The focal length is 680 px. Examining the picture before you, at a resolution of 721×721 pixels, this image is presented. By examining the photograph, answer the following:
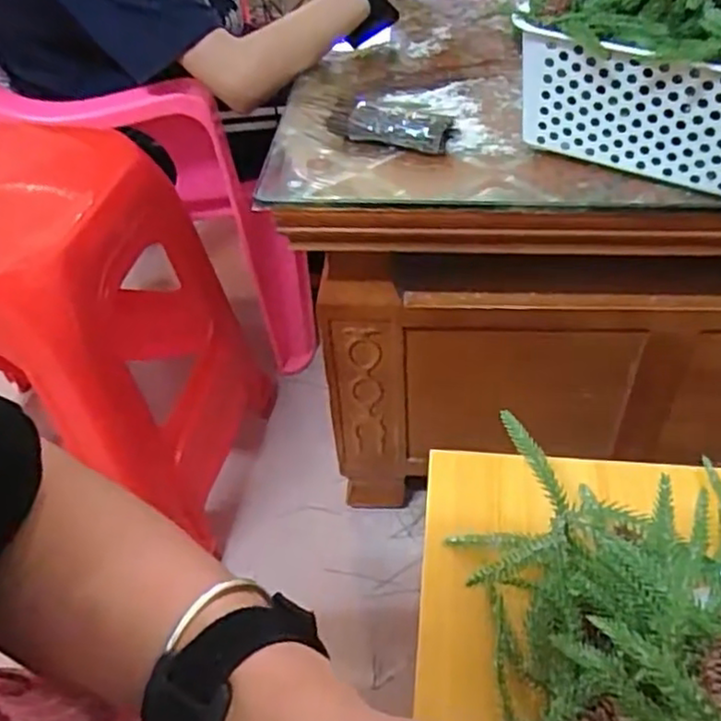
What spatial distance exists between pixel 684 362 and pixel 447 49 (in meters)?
0.46

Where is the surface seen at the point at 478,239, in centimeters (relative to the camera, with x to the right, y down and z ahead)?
(10.6, -10.8, 59.4)

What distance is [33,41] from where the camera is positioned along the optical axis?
35.53 inches

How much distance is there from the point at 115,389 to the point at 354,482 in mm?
349

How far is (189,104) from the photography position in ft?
2.69

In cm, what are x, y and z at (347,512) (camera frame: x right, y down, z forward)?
(-1.7, 22.0, 103.2)

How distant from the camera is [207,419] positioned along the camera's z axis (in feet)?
3.60

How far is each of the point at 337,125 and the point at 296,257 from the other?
17.21 inches

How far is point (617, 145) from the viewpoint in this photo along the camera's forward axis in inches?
22.04

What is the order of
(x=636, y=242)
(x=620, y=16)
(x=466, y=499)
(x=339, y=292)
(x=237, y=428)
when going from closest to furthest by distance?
(x=466, y=499)
(x=620, y=16)
(x=636, y=242)
(x=339, y=292)
(x=237, y=428)

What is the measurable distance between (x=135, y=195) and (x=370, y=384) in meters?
0.35

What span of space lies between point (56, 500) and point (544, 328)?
51.3 cm

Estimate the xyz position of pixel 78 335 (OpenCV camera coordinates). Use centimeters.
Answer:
(-27.7, -2.8, 70.4)

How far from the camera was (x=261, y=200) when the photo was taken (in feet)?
1.92

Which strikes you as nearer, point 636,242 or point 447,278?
point 636,242

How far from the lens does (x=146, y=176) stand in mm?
797

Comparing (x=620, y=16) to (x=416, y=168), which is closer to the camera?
(x=620, y=16)

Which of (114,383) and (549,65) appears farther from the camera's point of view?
(114,383)

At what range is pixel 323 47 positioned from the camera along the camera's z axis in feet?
2.62

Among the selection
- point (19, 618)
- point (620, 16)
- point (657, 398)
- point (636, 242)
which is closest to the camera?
point (19, 618)

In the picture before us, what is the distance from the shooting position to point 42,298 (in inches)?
26.45

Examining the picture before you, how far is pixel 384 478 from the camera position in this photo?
3.025 ft

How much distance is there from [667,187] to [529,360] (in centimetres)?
24.3
